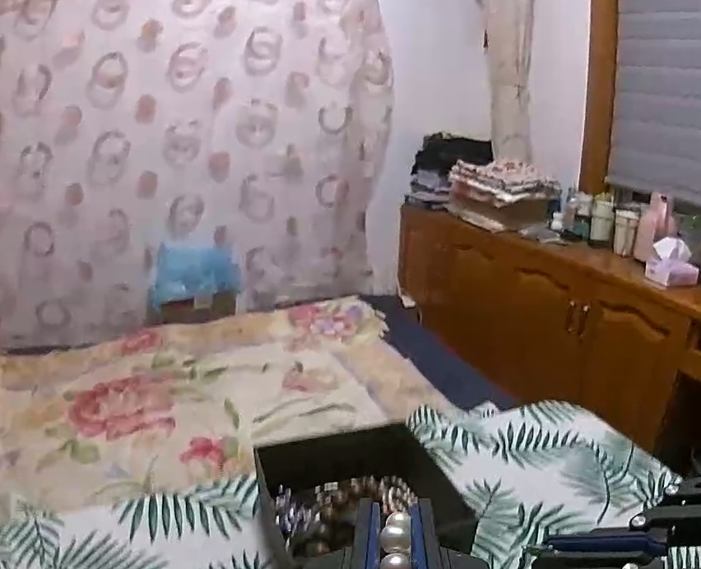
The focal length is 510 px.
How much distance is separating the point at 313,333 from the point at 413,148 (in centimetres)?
127.3

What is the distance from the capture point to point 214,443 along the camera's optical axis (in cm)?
93.1

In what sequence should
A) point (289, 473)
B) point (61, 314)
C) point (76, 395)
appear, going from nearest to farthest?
point (289, 473)
point (76, 395)
point (61, 314)

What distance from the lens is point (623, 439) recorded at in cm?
46.8

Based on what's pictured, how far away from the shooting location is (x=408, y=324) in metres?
1.531

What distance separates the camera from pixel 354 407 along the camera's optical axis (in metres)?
1.071

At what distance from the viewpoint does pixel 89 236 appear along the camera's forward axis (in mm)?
1880

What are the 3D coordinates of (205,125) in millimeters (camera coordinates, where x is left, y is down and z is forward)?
(601, -678, 1982)

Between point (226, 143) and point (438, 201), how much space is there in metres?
0.953

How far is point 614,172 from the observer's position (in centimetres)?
183.2

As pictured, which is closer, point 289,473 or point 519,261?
point 289,473

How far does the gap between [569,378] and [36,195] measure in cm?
209.9

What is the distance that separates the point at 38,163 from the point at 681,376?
2327mm

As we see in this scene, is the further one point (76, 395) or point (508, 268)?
point (508, 268)

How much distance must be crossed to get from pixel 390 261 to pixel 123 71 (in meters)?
1.527

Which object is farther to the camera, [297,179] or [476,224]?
[297,179]

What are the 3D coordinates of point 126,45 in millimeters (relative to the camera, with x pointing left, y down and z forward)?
(900, -1001, 1743)

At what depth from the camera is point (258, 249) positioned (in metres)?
2.194

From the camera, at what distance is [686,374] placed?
112.9 centimetres

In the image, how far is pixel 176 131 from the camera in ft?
6.359

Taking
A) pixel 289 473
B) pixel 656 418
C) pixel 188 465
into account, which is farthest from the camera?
pixel 656 418

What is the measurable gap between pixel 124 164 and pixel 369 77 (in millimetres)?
1106

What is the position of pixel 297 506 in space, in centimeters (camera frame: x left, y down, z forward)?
(4.2, 16.4, 35.1)
